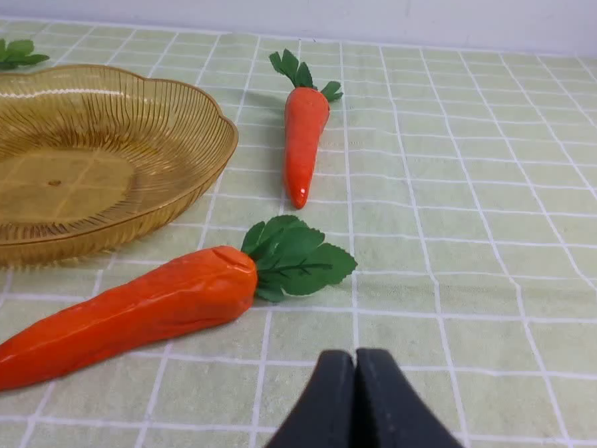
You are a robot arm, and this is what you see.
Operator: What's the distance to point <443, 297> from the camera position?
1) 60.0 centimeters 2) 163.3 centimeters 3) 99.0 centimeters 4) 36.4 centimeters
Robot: 4
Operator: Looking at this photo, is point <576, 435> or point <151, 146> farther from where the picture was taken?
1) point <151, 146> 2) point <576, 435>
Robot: 1
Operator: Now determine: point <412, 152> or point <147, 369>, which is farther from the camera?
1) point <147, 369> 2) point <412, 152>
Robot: 2
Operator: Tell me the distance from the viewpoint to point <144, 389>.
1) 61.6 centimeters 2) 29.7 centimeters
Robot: 2
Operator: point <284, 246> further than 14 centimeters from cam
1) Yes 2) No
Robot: 1
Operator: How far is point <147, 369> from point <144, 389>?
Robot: 1.3 centimeters
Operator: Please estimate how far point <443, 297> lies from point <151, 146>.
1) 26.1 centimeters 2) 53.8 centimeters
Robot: 1
